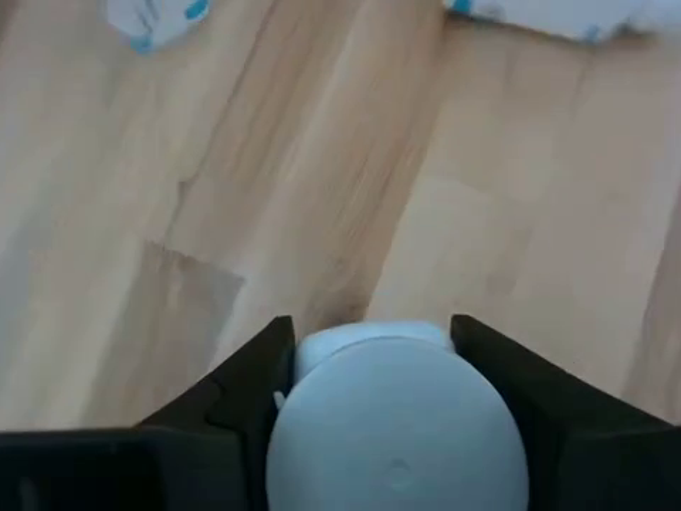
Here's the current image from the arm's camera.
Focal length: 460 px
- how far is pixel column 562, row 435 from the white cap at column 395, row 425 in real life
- 2.2 cm
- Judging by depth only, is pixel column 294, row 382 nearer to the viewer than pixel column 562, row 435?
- No
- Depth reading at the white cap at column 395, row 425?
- 6.8 cm
